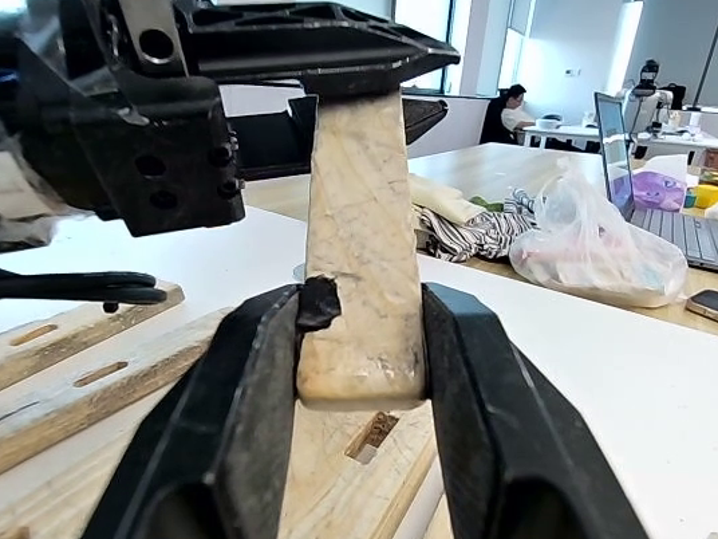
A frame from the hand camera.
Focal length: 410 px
Prompt: Give the 3D distance separating the spot at [552, 262] and the spot at [331, 272]. Round it. Spell it out.
Response: forty-five centimetres

Prompt: How far from the camera would you say the spot at [450, 233] is? Round it. Spell it out.
Response: fifty-six centimetres

Prompt: does the spot at [331, 272] sit further than 20 centimetres away from the lens
(Y/N)
Response: N

Prompt: Report the depth value at the spot at [552, 262]. Round it. Spell it out.
Response: forty-eight centimetres

Prompt: Which is nearer to the camera, would you say: the spot at [328, 389] or the spot at [379, 440]?
Response: the spot at [328, 389]

Prompt: Guess how far the spot at [401, 35] is from the lens. Round it. Spell it out.
Response: thirteen centimetres

